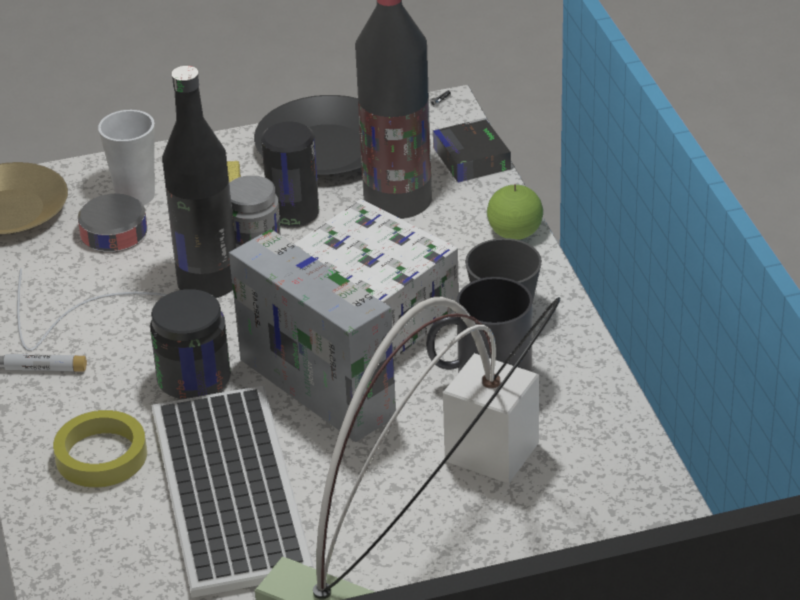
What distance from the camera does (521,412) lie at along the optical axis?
2.375 meters

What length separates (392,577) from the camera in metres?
2.301

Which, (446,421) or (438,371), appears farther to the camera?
(438,371)

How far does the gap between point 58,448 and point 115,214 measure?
0.421 m

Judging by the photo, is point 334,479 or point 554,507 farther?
point 554,507

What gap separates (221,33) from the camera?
15.350 ft

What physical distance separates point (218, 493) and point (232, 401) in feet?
0.495

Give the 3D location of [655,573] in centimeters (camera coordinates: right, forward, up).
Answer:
(20.4, 176.3, -21.9)

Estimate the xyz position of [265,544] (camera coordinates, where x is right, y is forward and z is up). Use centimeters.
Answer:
(-14.1, 232.2, -25.7)

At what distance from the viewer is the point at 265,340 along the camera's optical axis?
2.516 meters

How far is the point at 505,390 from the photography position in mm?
2369

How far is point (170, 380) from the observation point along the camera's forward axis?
8.249 feet

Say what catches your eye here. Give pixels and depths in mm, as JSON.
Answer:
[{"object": "cup", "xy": [130, 153], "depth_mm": 2771}]

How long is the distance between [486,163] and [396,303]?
380 millimetres

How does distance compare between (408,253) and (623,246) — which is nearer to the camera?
(408,253)

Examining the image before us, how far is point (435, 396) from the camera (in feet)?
8.279

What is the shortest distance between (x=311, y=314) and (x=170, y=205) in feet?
0.969

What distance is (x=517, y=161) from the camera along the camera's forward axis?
4.272 m
